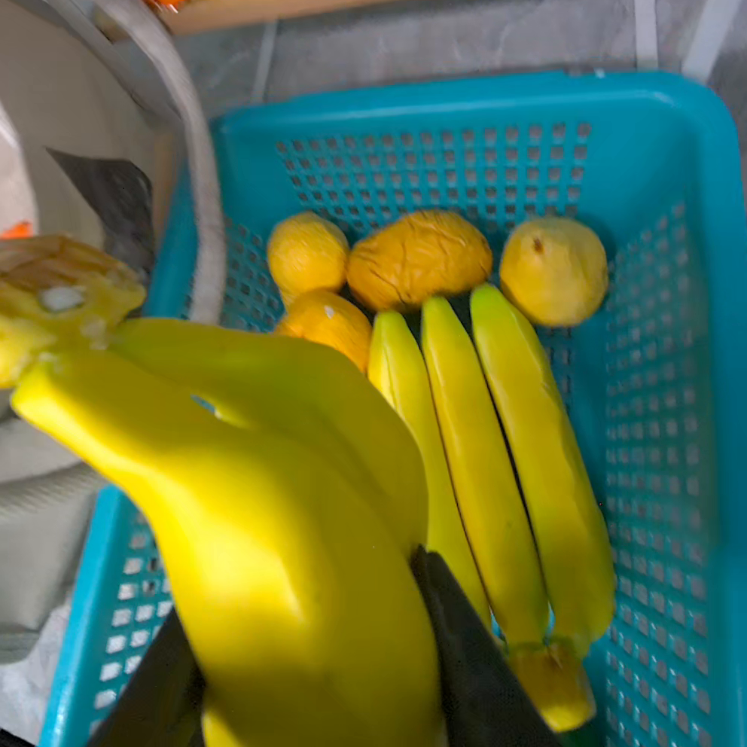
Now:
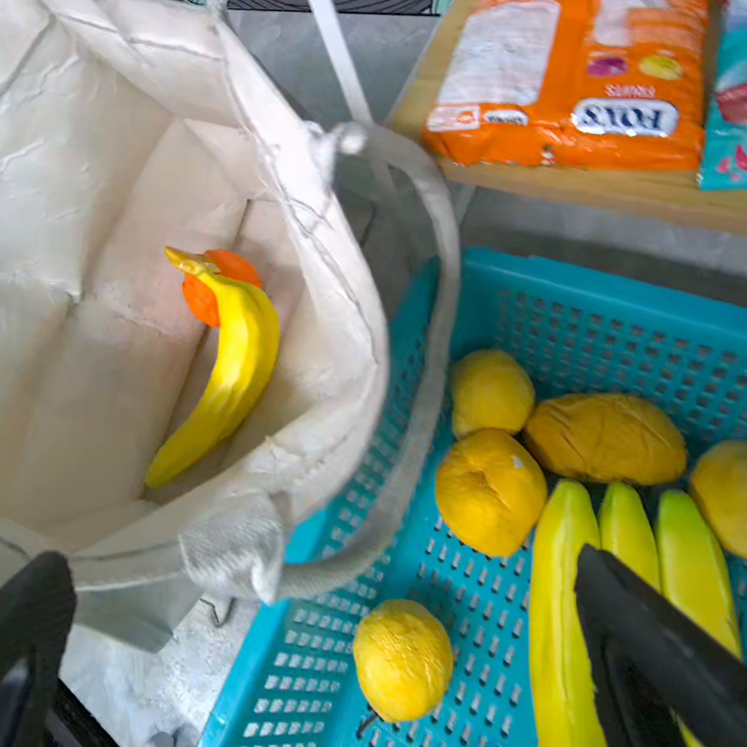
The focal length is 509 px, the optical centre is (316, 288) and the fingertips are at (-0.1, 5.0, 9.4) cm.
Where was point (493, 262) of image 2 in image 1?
[256, 116]
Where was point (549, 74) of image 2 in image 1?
out of view
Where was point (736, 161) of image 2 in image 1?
out of view
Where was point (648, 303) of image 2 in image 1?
[401, 103]
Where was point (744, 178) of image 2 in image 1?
out of view
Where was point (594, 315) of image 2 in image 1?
[364, 137]
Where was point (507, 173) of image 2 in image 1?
[217, 1]
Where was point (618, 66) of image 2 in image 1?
out of view
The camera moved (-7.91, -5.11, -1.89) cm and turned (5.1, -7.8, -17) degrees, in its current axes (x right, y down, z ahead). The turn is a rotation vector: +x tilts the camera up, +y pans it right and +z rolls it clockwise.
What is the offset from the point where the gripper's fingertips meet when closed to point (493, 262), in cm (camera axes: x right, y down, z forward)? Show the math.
Same point in image 1: (256, 116)
Lens distortion: small
Without the rotation = (256, 116) rotated by (-5.1, 7.8, 17) degrees = (370, 165)
Shift in x = 370 - 493 = -123 px
Pixels from centre = 370 - 316 = 54 px
Depth = (focal length · move right - pixels from centre · move ahead) / shift = (509 · (-7.91) - 54 · (-1.89)) / (-123) = (-4026.19 - (-102.06)) / (-123) = -3924.13 / (-123) = 31.9 cm
Right of the camera = (x - centre x) · depth / focal length = (493 - 316) · 31.9 / 509 = 11.1 cm
Down from the camera = (y - centre y) · depth / focal length = (262 - 288) · 31.9 / 509 = -1.6 cm
Offset = (right, down, depth) - fingertips = (11.1, -1.6, 31.9) - (-0.1, 5.0, 9.4) = (11.2, -6.6, 22.5) cm
Between the fingers? no
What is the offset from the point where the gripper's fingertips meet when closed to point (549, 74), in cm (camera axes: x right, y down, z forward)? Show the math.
Same point in image 1: out of view, so can't triangulate
Estimated depth ≈ 26.6 cm
Right of the camera ≈ 12.1 cm
Down from the camera ≈ -10.5 cm
Offset = (right, down, depth) - fingertips = (12.1, -10.5, 26.6) - (-0.1, 5.0, 9.4) = (12.2, -15.5, 17.2) cm
Between the fingers? no
